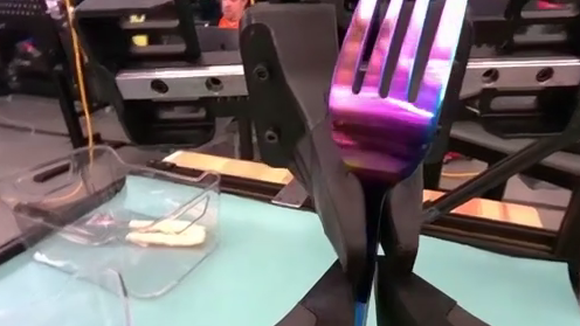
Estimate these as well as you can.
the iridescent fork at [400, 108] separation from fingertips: 49 mm
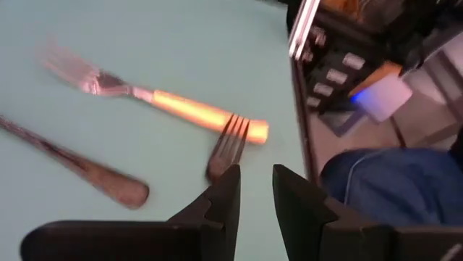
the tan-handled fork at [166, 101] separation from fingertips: 129 mm
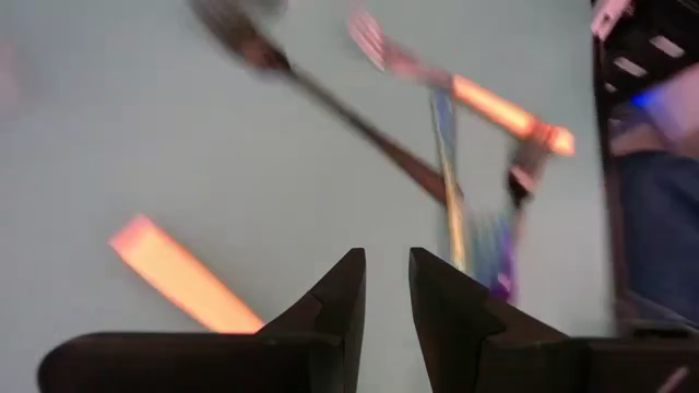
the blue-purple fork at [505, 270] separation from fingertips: 155 mm
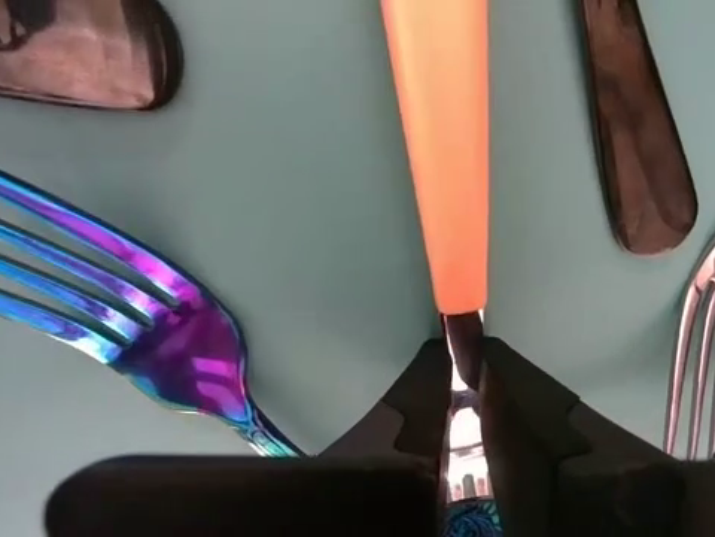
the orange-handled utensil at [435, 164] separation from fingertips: 51 mm
